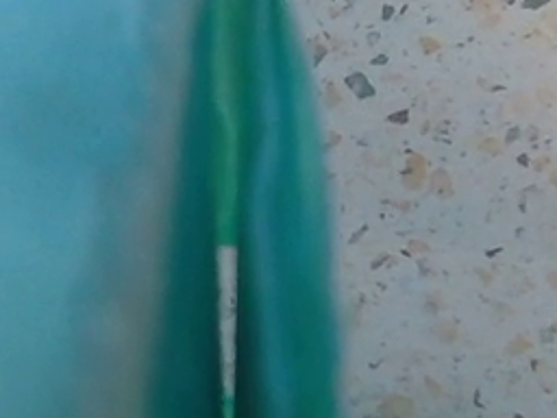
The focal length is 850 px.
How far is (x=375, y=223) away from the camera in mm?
123

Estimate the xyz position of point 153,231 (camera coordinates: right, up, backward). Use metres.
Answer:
(-0.017, -0.003, -0.113)

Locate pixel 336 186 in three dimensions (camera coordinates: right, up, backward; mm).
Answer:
(8, 3, -126)

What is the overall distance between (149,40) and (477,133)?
0.167 ft

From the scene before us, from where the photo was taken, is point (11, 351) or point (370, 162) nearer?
point (11, 351)

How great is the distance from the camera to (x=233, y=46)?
0.132m

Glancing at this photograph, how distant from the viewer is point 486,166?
12.4cm

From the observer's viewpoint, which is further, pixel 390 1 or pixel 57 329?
pixel 390 1

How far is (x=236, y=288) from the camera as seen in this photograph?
11.8cm

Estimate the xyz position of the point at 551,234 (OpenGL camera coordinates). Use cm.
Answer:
(3.7, -0.4, -12.0)

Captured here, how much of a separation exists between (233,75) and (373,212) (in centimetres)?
3.0

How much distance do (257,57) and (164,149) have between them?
0.072 ft

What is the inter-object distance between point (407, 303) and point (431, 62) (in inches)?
1.44

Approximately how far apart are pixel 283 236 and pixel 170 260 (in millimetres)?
17

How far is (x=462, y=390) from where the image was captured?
0.378 ft

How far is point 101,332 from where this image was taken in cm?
10.5

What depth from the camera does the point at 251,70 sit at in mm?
130

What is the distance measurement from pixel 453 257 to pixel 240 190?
0.031 m

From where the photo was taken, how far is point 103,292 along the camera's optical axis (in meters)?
0.108

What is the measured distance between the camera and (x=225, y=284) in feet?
0.380
